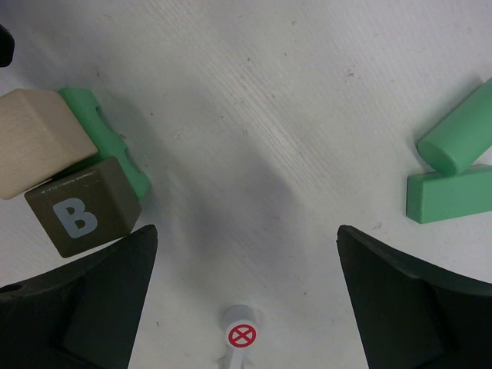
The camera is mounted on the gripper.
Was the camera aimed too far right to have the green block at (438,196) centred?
No.
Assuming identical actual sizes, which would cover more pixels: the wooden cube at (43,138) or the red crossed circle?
The wooden cube.
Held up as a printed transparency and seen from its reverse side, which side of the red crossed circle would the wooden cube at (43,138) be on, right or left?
Right.
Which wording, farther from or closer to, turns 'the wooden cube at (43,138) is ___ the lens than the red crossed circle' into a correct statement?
Closer to.
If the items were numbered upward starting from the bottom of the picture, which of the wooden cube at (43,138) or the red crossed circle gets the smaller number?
The red crossed circle.
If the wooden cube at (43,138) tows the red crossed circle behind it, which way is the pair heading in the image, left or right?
Left.
